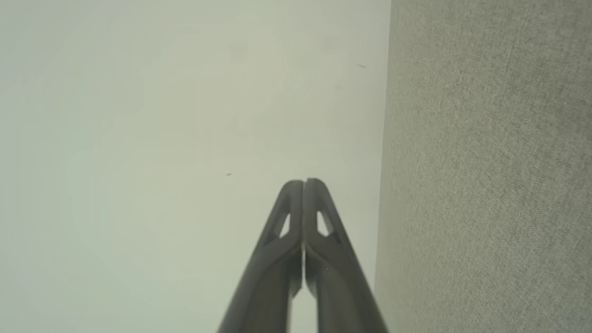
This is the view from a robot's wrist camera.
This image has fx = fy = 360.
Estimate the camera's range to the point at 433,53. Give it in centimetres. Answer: 28.2 centimetres.
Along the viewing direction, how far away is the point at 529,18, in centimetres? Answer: 16.4 centimetres.
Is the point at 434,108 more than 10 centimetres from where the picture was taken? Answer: Yes.
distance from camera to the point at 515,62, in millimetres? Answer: 176 millimetres.
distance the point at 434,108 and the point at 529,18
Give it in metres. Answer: 0.118 metres.
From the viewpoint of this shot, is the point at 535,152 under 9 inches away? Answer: Yes.
